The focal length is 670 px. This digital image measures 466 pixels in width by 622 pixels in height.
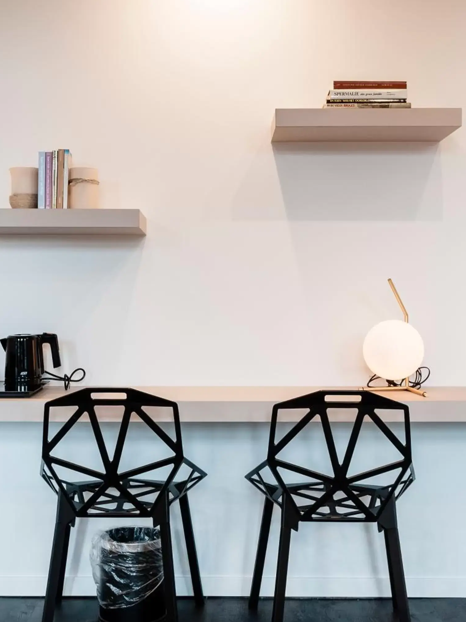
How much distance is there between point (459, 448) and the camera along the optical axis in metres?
2.69

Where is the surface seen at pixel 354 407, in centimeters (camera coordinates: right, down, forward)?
(36, 29, 203)

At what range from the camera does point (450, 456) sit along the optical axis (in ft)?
8.82

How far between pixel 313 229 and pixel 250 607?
4.75 ft

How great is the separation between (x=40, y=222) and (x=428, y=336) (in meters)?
1.55

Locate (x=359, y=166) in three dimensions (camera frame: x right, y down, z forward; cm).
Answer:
(50, -57, 266)

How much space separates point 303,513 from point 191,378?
2.62ft

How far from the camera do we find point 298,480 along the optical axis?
270 cm

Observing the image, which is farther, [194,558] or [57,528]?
[194,558]

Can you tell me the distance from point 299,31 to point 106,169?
3.10 feet

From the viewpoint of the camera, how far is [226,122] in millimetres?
2652

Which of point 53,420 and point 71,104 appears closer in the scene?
point 53,420

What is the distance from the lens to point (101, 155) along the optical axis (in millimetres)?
2645

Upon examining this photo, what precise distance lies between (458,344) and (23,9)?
2179 mm

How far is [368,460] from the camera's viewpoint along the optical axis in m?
2.69

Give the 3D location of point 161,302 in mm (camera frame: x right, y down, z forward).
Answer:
(-286, -36, 2670)

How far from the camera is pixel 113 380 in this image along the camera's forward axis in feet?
8.76

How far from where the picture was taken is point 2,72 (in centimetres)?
263

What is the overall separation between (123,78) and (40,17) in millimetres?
410

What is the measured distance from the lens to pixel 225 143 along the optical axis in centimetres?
266
